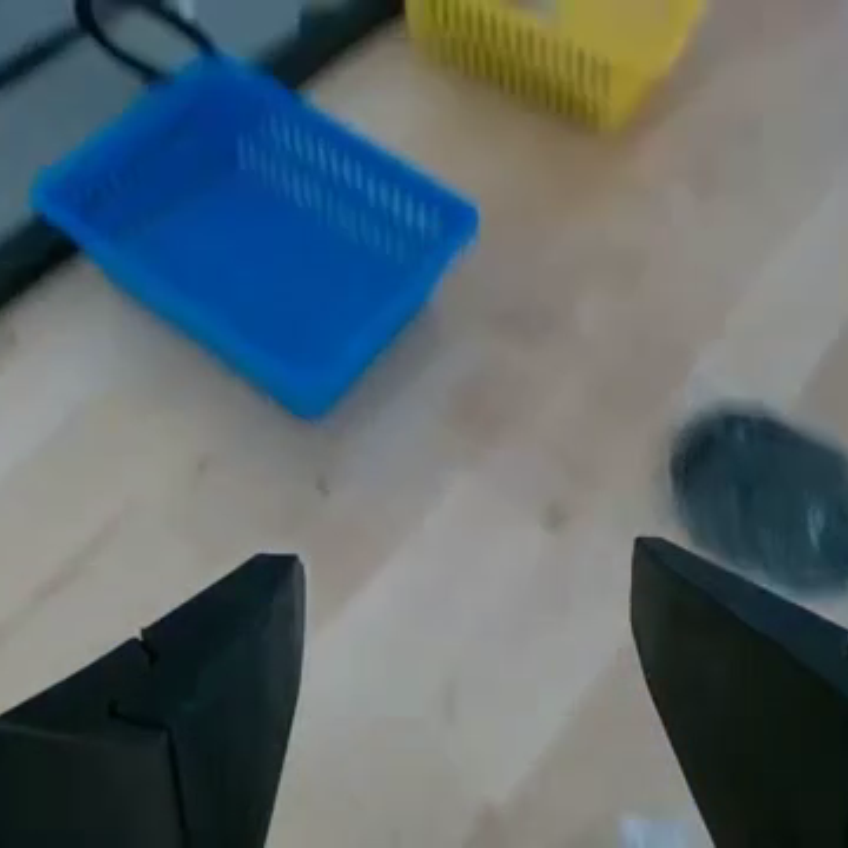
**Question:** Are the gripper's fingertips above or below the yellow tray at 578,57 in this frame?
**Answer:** below

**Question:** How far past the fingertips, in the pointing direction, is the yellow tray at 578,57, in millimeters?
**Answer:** about 321 millimeters

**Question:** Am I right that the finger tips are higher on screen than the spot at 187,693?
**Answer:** yes

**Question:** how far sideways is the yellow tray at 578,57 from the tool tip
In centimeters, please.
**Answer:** right by 8.1 centimeters

